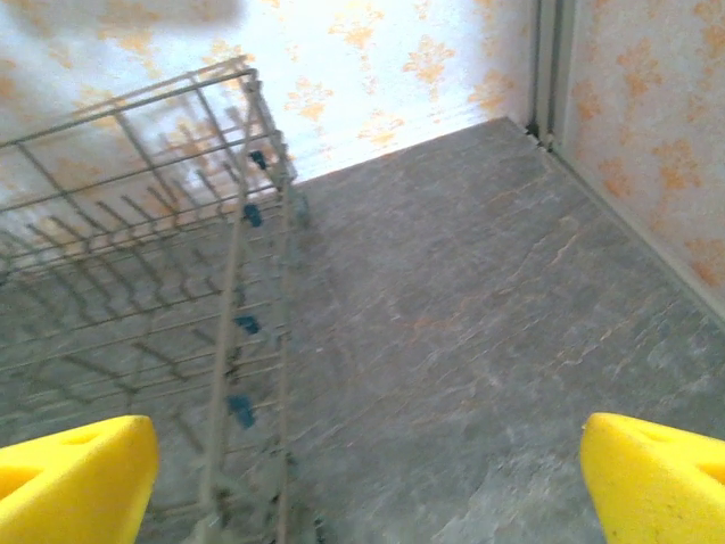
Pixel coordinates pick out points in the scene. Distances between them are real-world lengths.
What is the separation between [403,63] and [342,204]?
0.569 feet

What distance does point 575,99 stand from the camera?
51.3 cm

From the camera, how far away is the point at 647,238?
1.451ft

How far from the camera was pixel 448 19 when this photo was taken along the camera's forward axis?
0.476m

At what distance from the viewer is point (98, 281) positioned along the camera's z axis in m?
0.530

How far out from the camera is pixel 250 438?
35.2 centimetres

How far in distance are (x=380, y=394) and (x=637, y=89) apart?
1.200 feet

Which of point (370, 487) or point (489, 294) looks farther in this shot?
point (489, 294)

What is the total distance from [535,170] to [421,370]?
27.1 centimetres

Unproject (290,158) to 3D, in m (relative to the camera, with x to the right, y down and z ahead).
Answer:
(-0.089, -0.140, 0.551)

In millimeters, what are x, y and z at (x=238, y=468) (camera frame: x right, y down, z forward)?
(-94, 149, 338)

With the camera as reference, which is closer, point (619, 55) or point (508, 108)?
point (619, 55)

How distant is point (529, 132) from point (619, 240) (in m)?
0.235

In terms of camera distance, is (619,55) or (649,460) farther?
(619,55)

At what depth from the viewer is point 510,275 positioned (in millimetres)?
398

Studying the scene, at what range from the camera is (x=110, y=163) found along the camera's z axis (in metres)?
0.509

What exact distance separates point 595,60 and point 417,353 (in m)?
0.358

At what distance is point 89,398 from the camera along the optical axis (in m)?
0.412

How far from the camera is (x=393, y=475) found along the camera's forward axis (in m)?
0.308

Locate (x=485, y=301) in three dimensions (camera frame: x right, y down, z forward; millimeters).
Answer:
(107, 25, 386)

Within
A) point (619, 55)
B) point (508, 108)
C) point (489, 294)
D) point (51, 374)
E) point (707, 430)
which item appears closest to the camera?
point (707, 430)

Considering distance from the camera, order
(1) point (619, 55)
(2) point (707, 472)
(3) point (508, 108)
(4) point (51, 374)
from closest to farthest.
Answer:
1. (2) point (707, 472)
2. (1) point (619, 55)
3. (4) point (51, 374)
4. (3) point (508, 108)

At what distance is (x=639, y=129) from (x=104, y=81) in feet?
1.756
